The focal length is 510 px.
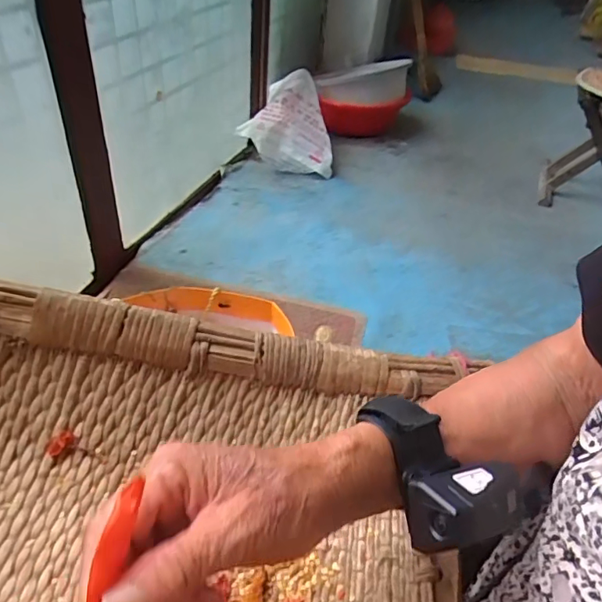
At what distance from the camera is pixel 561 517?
0.261 m

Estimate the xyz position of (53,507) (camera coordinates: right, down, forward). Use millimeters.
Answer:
(-169, 141, 347)

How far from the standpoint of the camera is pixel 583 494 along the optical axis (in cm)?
24.9

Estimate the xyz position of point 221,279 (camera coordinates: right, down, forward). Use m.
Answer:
(-0.190, -0.051, 1.213)

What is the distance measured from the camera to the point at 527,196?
1.608 meters

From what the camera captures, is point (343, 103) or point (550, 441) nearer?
point (550, 441)

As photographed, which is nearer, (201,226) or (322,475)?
(322,475)

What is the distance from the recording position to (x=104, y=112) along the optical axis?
1.318m

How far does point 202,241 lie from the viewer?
4.402 feet

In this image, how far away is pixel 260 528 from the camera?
0.211 m

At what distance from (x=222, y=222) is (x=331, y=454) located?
1.251 metres

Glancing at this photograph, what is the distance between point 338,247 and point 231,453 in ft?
3.572

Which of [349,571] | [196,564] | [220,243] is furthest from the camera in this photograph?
[220,243]

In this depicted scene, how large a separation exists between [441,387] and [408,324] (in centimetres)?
68.9

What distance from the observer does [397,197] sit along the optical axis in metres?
1.491

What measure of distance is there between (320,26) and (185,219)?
620 millimetres

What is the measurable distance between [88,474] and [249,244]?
979 millimetres

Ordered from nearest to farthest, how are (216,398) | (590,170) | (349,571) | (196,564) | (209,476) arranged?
(196,564)
(209,476)
(349,571)
(216,398)
(590,170)

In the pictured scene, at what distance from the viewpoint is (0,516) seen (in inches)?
13.47

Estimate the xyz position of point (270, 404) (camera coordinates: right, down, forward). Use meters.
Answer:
(-0.024, 0.082, 0.401)

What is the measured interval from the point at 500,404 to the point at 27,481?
1.065ft

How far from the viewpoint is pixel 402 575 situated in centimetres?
31.8

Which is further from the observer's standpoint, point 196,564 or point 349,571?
point 349,571
